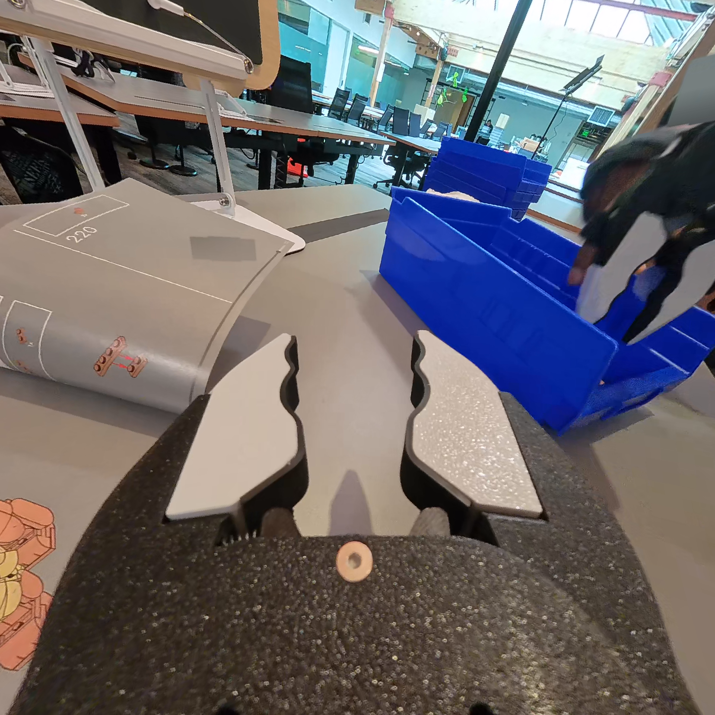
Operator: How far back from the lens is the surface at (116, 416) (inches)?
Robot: Around 6.6 inches
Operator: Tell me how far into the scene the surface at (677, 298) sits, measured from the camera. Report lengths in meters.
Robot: Around 0.230 meters
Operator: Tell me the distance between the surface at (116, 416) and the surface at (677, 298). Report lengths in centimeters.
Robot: Around 39.3 centimeters
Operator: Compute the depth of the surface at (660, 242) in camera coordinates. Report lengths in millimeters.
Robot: Around 215 millimeters
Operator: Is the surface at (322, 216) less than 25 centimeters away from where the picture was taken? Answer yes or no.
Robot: No
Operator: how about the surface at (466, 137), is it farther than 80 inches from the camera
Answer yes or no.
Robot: No
